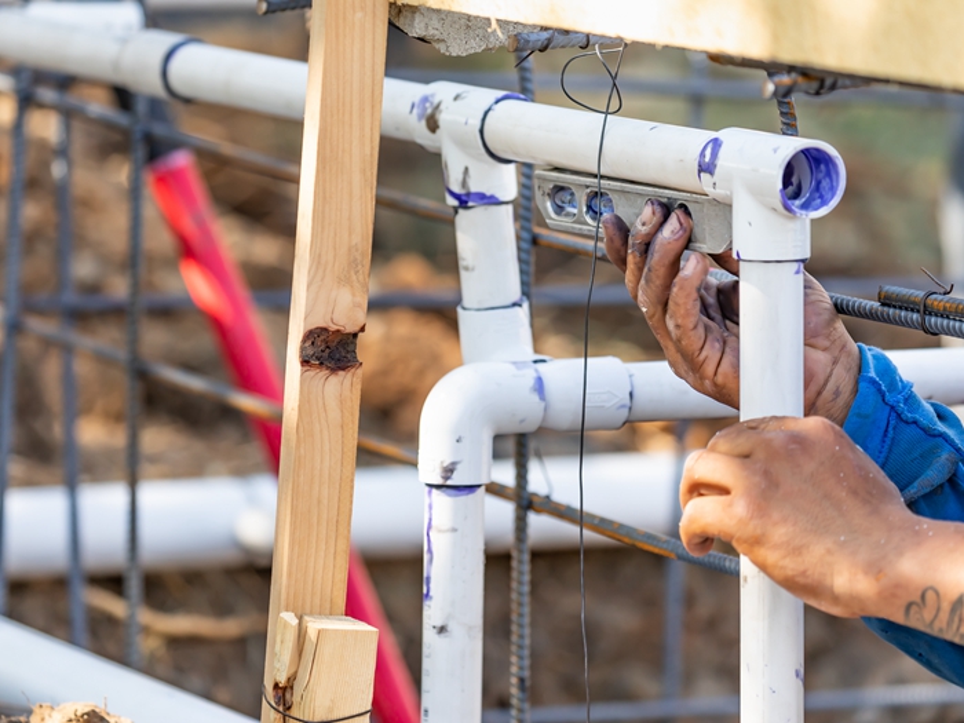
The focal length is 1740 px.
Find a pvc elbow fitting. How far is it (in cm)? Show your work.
Location: (774, 171)
Endpoints: (700, 157), (846, 185)
Size in pixels = sqrt((846 - 700)^2 + (185 - 157)^2) = 149 px
Actual size ≈ 10.9 cm
Depth = focal length * actual size / size in pixels = 1740 * 10.9 / 149 = 127.3 cm
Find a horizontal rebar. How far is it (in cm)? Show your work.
Location: (619, 532)
Endpoints: (486, 485), (737, 570)
Size in pixels = sqrt((737 - 486)^2 + (570 - 485)^2) = 265 px
Actual size ≈ 25.4 cm
Depth = focal length * actual size / size in pixels = 1740 * 25.4 / 265 = 166.8 cm
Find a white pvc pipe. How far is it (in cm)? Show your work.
Location: (760, 402)
Endpoints: (769, 720), (802, 221)
Size in pixels = sqrt((802 - 769)^2 + (720 - 221)^2) = 500 px
Actual size ≈ 37.8 cm
Depth = focal length * actual size / size in pixels = 1740 * 37.8 / 500 = 131.5 cm
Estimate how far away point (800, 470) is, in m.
1.273
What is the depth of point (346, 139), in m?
1.385
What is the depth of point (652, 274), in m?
1.399
